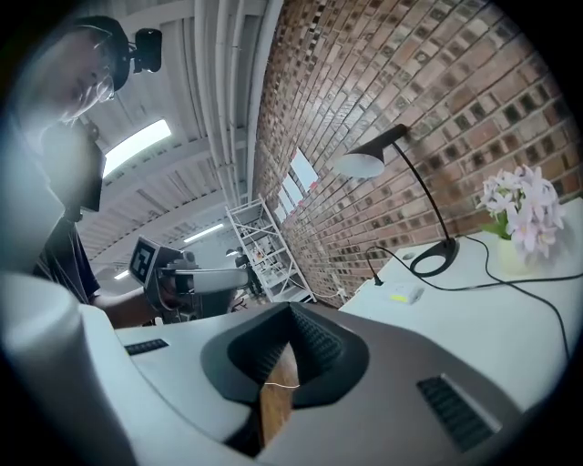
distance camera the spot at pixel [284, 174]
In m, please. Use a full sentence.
Seen from the camera, the spot at pixel [284, 174] lies at a depth of 1.27 m.
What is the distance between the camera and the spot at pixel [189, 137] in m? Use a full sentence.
Seen from the camera, the spot at pixel [189, 137] lies at a depth of 1.42 m.
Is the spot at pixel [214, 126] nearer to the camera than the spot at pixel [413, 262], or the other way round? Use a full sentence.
The spot at pixel [413, 262] and the spot at pixel [214, 126] differ in depth, and the closer of them is the spot at pixel [413, 262].
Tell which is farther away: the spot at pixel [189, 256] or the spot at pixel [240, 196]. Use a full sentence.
Between the spot at pixel [189, 256] and the spot at pixel [240, 196], the greater distance from the camera belongs to the spot at pixel [240, 196].
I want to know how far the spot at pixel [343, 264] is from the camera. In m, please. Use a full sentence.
From the lens, the spot at pixel [343, 264] is about 1.05 m away.
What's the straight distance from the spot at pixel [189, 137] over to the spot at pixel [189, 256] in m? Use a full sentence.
The distance of the spot at pixel [189, 137] from the spot at pixel [189, 256] is about 2.20 m.
